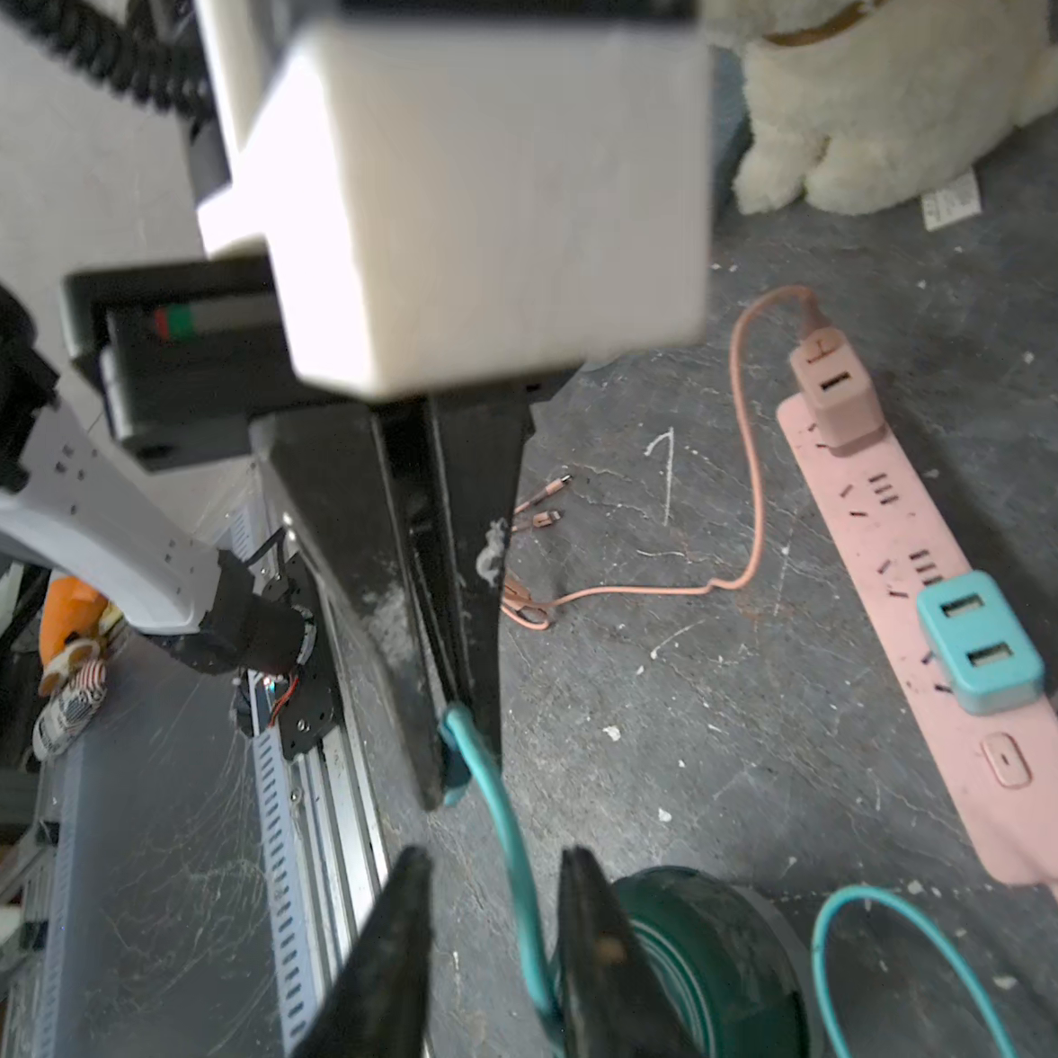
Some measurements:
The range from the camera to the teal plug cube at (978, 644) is 0.220m.
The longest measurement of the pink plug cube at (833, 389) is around 0.056m.
